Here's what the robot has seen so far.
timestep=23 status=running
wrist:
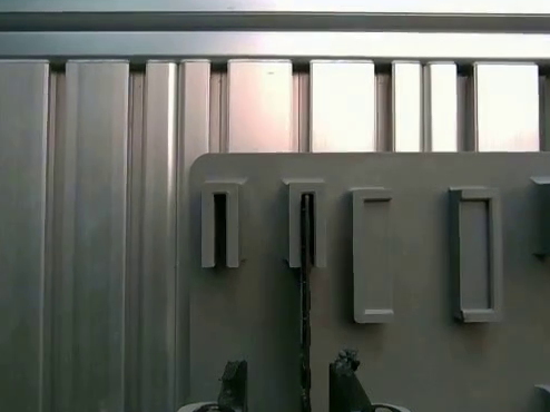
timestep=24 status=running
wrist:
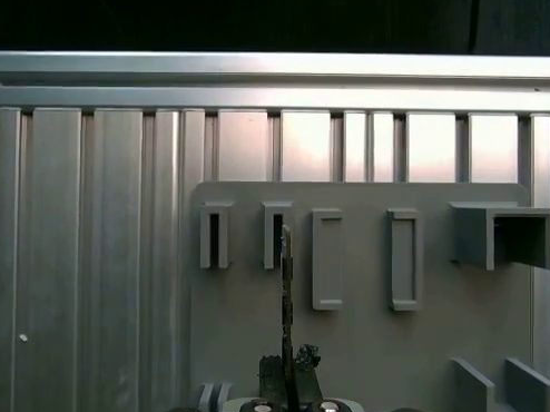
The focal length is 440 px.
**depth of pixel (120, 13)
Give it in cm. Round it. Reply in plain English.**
The depth of pixel (120, 13) is 107 cm.

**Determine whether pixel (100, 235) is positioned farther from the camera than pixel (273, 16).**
No

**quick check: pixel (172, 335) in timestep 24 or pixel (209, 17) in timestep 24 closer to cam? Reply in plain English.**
Comparing pixel (172, 335) in timestep 24 and pixel (209, 17) in timestep 24, the smaller distance from the camera belongs to pixel (172, 335) in timestep 24.

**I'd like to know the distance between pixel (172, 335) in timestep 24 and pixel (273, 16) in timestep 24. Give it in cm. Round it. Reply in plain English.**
Pixel (172, 335) in timestep 24 and pixel (273, 16) in timestep 24 are 99 cm apart.

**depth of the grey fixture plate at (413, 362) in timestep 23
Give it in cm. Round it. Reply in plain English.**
The camera is separated from the grey fixture plate at (413, 362) in timestep 23 by 21 cm.

